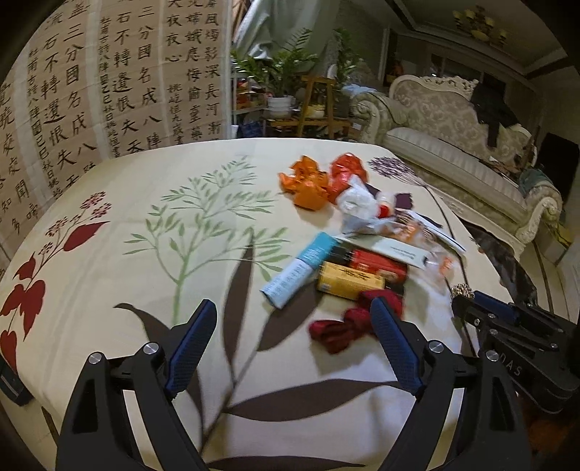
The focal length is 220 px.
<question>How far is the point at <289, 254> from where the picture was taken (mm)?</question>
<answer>204 millimetres</answer>
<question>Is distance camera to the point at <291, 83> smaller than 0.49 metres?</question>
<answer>No</answer>
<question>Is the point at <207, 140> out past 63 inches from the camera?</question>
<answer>No</answer>
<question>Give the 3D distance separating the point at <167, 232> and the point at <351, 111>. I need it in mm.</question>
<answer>1754 millimetres</answer>
